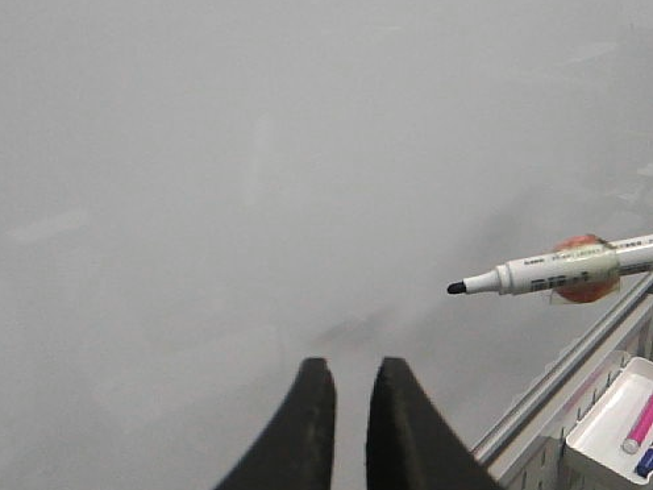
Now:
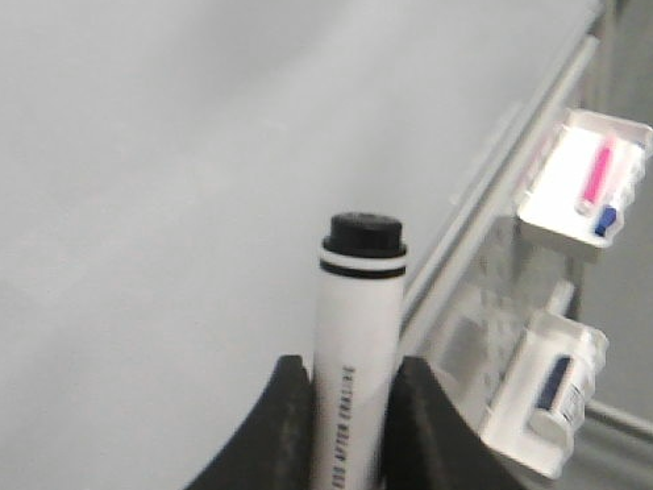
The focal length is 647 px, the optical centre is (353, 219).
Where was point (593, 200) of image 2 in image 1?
[639, 442]
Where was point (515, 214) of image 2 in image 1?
[562, 438]
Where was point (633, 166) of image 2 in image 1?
out of view
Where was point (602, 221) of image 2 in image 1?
[644, 462]
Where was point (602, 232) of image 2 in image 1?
[645, 473]
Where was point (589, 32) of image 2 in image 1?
[649, 291]
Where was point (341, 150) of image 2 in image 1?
[419, 344]
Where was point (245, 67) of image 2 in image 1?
[366, 274]
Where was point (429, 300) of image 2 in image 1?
out of view
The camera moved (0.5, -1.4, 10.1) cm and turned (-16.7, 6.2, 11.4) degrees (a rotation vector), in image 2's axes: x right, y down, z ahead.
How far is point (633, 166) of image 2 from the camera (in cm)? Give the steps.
In image 1: out of view, so can't triangulate
Estimated depth ~ 65.0 cm
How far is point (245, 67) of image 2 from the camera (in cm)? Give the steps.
In image 1: (366, 274)
Lens distortion: small
With the camera's turn undone = (366, 274) rotated by (16.7, -6.2, -11.4) degrees = (287, 88)
Shift in x = 287 - 245 = 42 px
Pixels from centre = 287 - 353 = -66 px
Depth = (focal length * move right - pixels from centre * move ahead) / shift = (647 * 0.5 - (-66) * 10.1) / 42 = (323.5 - (-666.6)) / 42 = 990.1 / 42 = 23.6 cm
